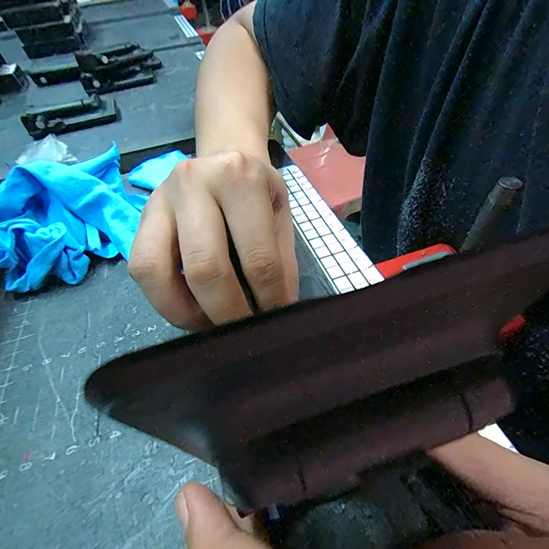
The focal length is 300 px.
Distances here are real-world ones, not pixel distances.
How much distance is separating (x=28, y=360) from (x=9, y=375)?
0.036ft

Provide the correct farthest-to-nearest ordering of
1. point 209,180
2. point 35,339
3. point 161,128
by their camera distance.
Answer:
point 161,128 > point 35,339 > point 209,180

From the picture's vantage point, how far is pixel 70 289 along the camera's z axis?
0.669 feet

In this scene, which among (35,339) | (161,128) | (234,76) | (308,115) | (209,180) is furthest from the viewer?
(161,128)

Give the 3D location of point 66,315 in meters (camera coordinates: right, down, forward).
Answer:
(-0.133, 0.026, 0.189)

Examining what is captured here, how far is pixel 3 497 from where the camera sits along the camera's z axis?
12.8cm

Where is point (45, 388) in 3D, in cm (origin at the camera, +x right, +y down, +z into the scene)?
(-12.3, 6.1, 15.8)

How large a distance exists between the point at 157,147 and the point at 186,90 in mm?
174

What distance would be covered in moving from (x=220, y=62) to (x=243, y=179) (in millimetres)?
237

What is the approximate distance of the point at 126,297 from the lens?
0.20 meters

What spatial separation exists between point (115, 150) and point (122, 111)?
244mm

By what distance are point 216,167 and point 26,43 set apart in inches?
33.46

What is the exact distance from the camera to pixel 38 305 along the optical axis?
19.7cm

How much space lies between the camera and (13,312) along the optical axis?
0.20 m

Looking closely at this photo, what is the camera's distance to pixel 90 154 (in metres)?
0.34

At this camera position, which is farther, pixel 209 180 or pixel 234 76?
pixel 234 76

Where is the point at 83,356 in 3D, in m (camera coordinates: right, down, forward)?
(-0.110, 0.047, 0.169)

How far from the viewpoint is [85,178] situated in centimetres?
21.3

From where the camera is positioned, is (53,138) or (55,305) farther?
(53,138)

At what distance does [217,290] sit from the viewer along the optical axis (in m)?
0.12

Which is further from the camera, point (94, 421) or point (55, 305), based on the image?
point (55, 305)

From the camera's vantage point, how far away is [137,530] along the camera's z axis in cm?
11.7

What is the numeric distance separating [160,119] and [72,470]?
15.09 inches
